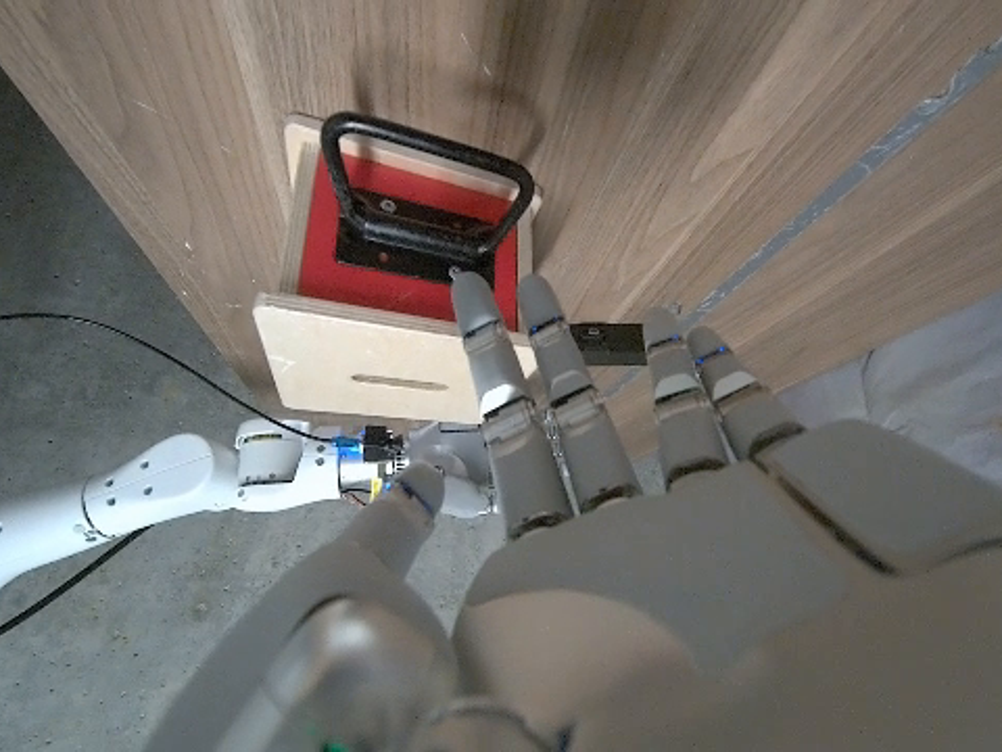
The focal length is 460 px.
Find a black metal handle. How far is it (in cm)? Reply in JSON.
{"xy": [462, 249], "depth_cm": 26.1}
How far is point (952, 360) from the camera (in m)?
0.47
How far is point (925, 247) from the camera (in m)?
0.38
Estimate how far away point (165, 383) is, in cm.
84.9
